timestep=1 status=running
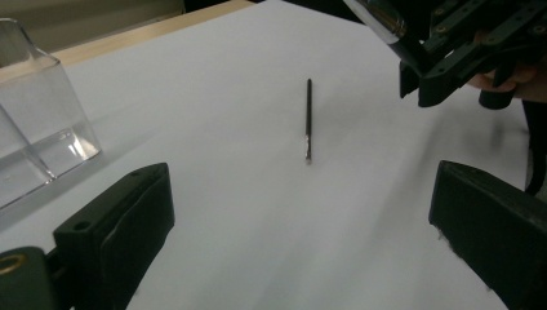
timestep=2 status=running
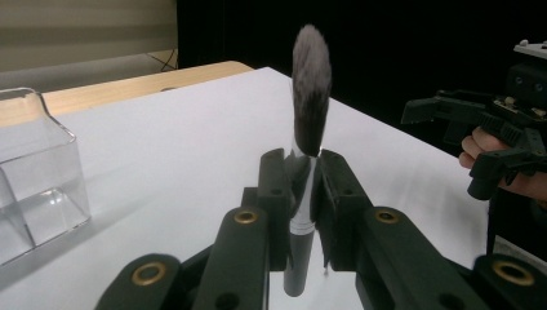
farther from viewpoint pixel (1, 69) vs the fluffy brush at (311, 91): pixel (1, 69)
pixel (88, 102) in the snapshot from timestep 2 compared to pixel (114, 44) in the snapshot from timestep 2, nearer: pixel (88, 102) in the snapshot from timestep 2
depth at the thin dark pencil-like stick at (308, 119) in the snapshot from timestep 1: 0.30 m
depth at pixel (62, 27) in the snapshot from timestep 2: 1.24 m
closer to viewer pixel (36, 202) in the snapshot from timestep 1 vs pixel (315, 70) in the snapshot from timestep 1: pixel (36, 202) in the snapshot from timestep 1
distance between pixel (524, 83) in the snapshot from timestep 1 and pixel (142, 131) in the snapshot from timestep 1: 0.34 m
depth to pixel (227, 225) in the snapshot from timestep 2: 0.07 m
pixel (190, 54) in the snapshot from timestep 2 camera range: 1.40 m
